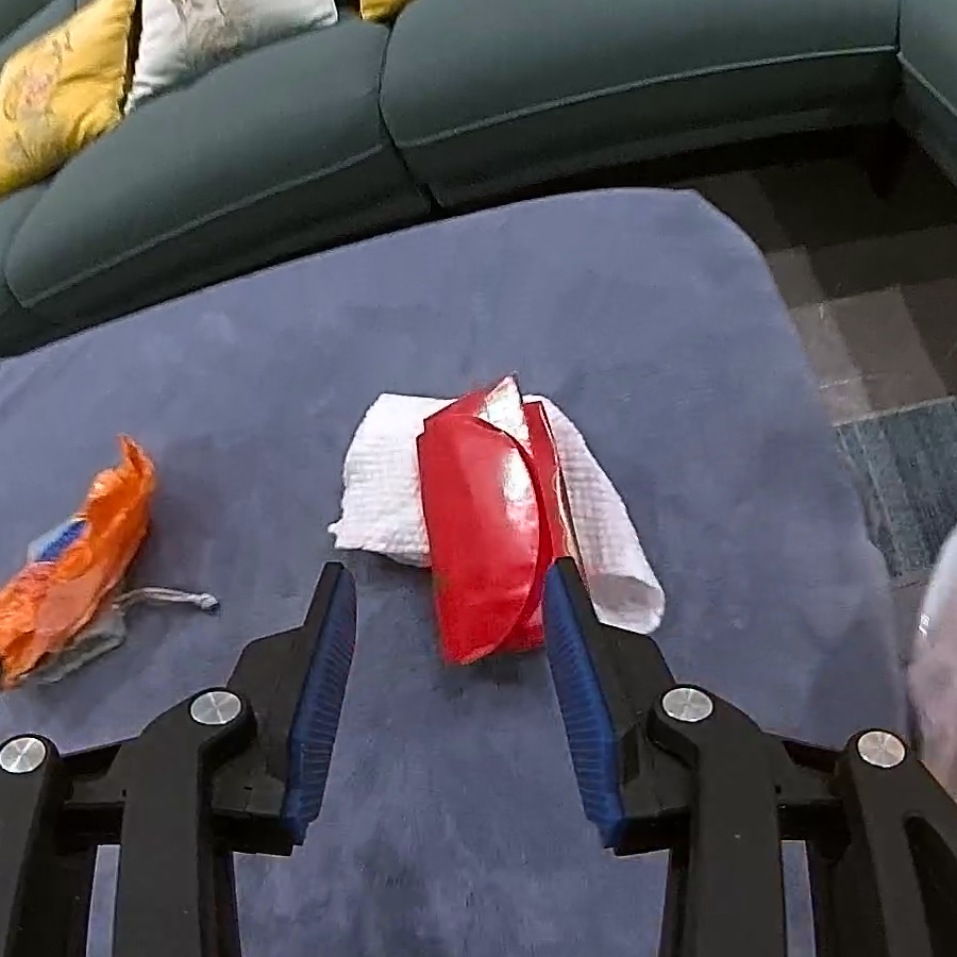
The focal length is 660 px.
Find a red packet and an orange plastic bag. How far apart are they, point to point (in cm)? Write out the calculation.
Red packet: at (493, 500), depth ≈ 21.9 cm
Orange plastic bag: at (50, 600), depth ≈ 26.0 cm
Difference in the image plane ≈ 20.9 cm
Depth difference = 26.0 − 21.9 = 4.1 cm
Total distance = √(difference in the image plane² + depth difference²) = √(20.9² + 4.1²) = 21.3 cm
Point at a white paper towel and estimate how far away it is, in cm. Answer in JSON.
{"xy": [381, 519], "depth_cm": 25.6}
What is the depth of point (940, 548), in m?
0.559
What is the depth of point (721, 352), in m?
0.269
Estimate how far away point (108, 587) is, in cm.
27.3
